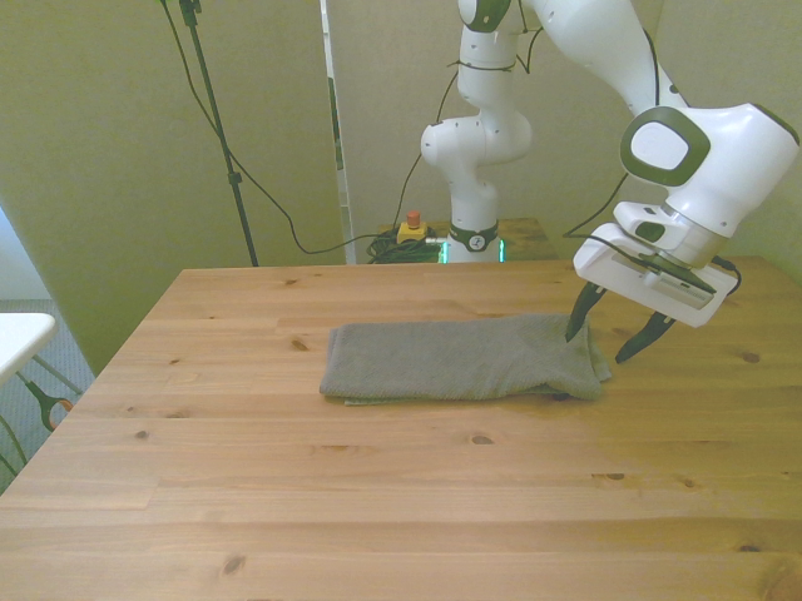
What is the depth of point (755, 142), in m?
0.529
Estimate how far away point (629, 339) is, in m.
0.709
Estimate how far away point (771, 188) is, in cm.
54.7
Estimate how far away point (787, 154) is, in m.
0.526
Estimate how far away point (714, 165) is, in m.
0.555
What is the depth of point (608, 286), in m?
0.656
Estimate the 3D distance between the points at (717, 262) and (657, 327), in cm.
11.1
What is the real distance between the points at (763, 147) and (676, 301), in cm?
20.6
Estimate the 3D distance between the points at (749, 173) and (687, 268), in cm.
12.8
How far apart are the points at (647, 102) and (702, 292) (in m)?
0.287
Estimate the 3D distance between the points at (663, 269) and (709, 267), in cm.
6.2
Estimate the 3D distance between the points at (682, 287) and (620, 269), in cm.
8.6
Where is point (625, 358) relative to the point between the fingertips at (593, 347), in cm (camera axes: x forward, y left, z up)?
-0.9, -4.3, -1.5
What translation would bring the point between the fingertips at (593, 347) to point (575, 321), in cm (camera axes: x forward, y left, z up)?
-2.9, 3.6, 3.9
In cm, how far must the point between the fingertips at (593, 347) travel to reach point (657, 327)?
8.8
